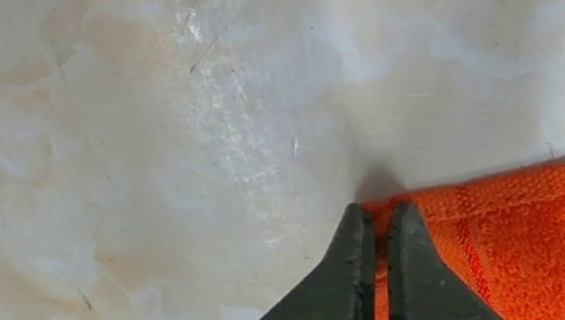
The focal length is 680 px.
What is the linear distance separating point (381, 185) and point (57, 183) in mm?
74

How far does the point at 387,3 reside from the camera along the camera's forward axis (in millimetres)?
128

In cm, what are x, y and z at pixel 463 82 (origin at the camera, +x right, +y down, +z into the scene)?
(3.6, -1.5, 13.2)

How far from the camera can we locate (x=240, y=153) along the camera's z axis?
150 mm

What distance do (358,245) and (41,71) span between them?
0.260ft

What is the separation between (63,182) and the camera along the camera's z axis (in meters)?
0.163

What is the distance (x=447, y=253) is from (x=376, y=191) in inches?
0.84

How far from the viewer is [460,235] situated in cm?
14.6

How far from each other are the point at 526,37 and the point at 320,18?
0.132 feet

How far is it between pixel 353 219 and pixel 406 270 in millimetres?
32

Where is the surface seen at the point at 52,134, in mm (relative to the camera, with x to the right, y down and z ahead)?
(-49, -6, 158)

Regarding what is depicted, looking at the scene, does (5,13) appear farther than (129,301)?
No

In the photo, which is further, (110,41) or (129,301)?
(129,301)

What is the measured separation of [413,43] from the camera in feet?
0.430

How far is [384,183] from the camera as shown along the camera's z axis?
5.75 inches

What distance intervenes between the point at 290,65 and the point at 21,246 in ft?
0.272

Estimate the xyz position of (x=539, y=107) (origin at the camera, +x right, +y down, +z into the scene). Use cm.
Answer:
(5.2, -1.0, 13.1)

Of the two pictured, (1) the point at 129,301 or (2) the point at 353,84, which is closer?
(2) the point at 353,84

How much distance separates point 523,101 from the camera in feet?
0.430

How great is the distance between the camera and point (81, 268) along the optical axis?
174 millimetres

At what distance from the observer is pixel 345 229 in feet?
0.420
